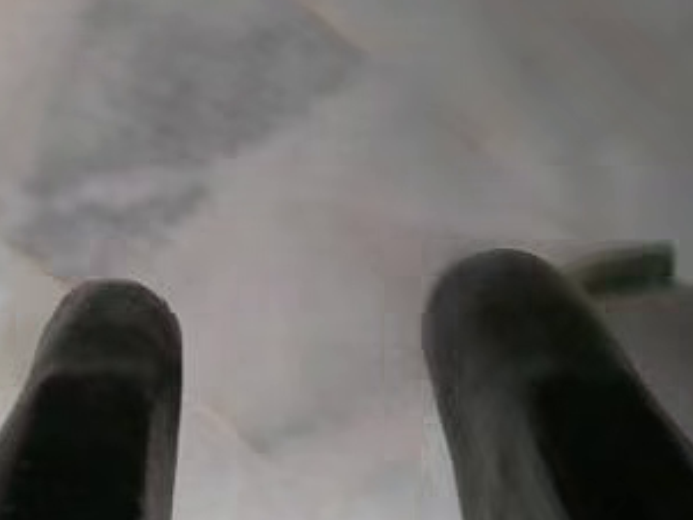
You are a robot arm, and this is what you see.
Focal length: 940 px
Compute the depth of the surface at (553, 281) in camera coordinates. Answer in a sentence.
The surface at (553, 281) appears at a camera distance of 10 cm.
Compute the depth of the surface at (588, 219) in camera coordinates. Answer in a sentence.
The surface at (588, 219) appears at a camera distance of 59 cm.
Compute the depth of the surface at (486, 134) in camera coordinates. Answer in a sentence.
The surface at (486, 134) appears at a camera distance of 59 cm.
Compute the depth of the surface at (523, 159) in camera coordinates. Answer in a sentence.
The surface at (523, 159) appears at a camera distance of 59 cm.
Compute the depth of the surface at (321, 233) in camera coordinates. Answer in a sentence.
The surface at (321, 233) appears at a camera distance of 60 cm.
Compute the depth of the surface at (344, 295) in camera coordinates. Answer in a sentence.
The surface at (344, 295) appears at a camera distance of 60 cm.
